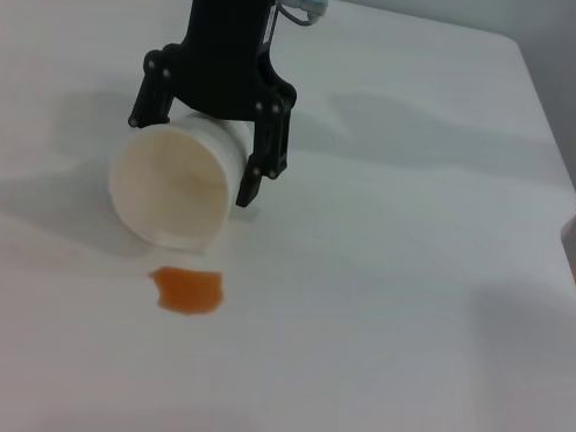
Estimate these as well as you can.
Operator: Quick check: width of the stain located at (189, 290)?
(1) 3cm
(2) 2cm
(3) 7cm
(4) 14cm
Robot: (1)
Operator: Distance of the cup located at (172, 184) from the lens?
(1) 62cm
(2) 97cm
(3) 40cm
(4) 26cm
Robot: (3)
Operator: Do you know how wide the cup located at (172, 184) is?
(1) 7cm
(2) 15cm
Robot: (1)
